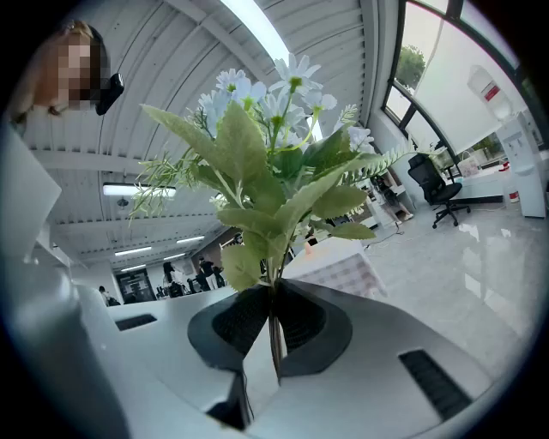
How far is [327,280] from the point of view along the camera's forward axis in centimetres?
64.7

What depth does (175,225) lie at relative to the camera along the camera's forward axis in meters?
3.69

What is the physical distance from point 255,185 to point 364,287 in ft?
2.55

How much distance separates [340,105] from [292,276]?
3.46 meters

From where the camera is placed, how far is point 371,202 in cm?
289.0

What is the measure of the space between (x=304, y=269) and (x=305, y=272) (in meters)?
0.06

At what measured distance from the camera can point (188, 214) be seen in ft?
11.78

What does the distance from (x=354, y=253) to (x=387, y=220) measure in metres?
3.22

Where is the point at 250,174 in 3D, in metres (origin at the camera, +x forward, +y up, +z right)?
(0.102, 0.035, -0.021)

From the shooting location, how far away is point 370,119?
2525 mm

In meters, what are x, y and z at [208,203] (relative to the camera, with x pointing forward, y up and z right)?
(3.686, 0.433, -2.024)

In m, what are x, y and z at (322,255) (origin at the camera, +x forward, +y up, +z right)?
(0.915, -0.278, 0.349)

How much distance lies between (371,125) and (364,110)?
53.4cm

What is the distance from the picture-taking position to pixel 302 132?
2.48 metres

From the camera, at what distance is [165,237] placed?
13.330ft

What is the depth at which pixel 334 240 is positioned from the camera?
46.24 inches

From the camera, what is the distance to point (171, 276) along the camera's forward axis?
2268 millimetres

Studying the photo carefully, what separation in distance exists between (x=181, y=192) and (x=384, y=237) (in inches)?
183.91
